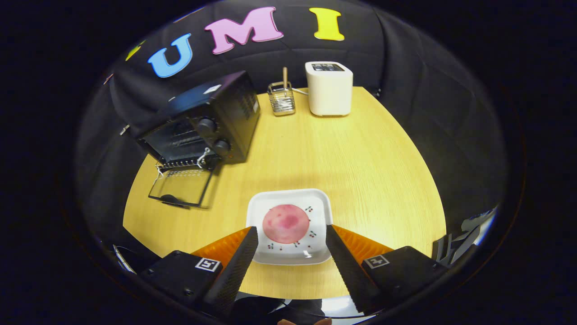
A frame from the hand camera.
The estimated depth of the table near (360, 171) from the camera is 11.0in.
The estimated depth of the white toaster near (328, 90) from the camera is 12.9in.
The estimated depth of the white square plate near (288, 203) from the camera is 10.6in.
The estimated depth of the spot at pixel (244, 248) from the camera is 3.9in.
